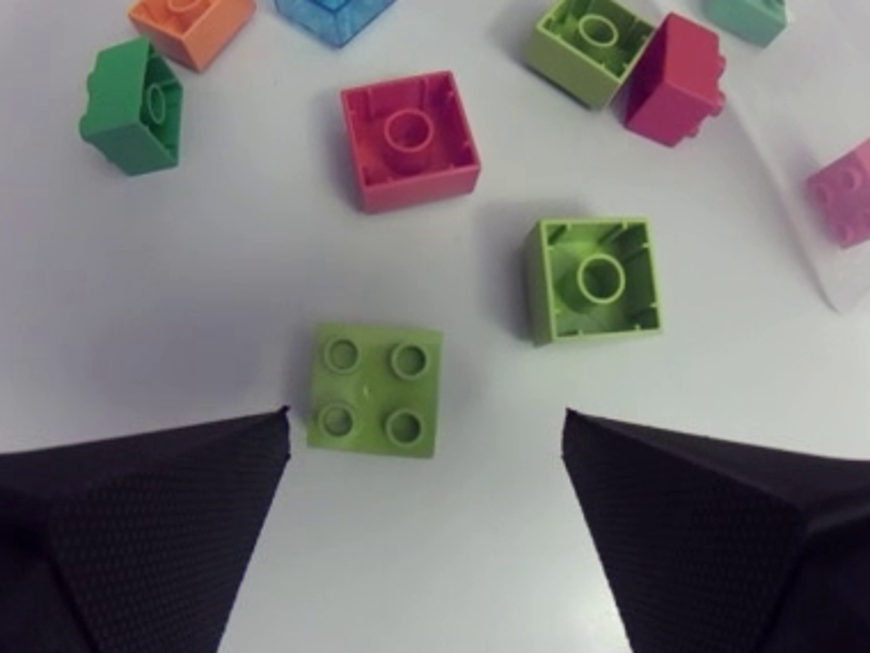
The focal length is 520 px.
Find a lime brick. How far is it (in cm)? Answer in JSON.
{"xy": [378, 388], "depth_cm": 12.5}
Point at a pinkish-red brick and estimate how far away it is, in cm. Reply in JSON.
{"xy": [410, 138], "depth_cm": 14.2}
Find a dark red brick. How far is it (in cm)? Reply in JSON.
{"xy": [671, 79], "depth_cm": 13.2}
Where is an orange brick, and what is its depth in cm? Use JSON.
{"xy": [188, 8], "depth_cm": 13.9}
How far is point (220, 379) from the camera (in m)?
0.139
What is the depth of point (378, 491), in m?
0.136
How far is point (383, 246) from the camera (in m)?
0.149
